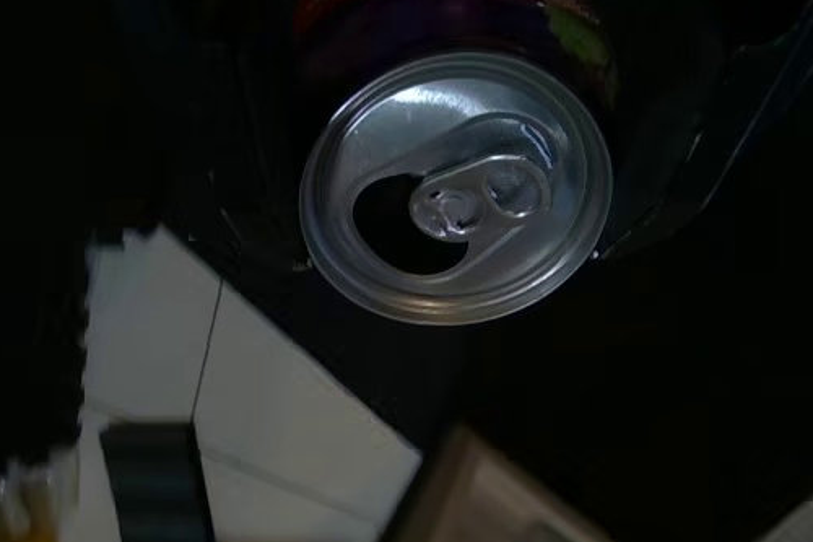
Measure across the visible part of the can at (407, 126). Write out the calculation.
Real size: about 3.4 cm
Endpoints: (303, 126), (599, 126)
Size in the image = 599 - 303 = 296 px
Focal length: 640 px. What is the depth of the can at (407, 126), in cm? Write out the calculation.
Depth = focal length * real size / size in the image = 640 * 3.4 / 296 = 7.4 cm
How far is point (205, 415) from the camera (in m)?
0.805
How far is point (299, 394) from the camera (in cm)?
76.3
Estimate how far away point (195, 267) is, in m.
0.763
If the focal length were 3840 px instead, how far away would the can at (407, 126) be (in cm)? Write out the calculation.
Depth = focal length * real size / size in the image = 3840 * 3.4 / 296 = 44.1 cm
